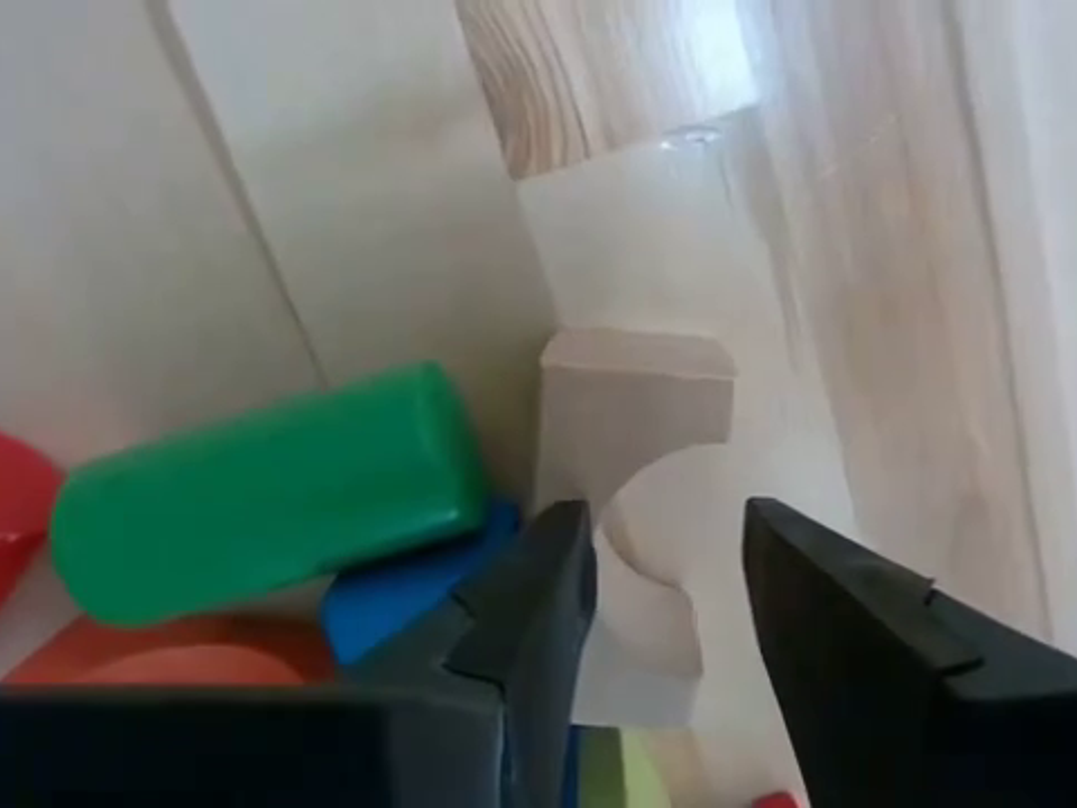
To grasp the green cylinder, the gripper must open about 3 cm.
The estimate for the length of the green cylinder is 7 cm.
Along the camera's viewing axis, the green cylinder is 11 cm out.
The distance between the lens and the tan arch block is 11 cm.
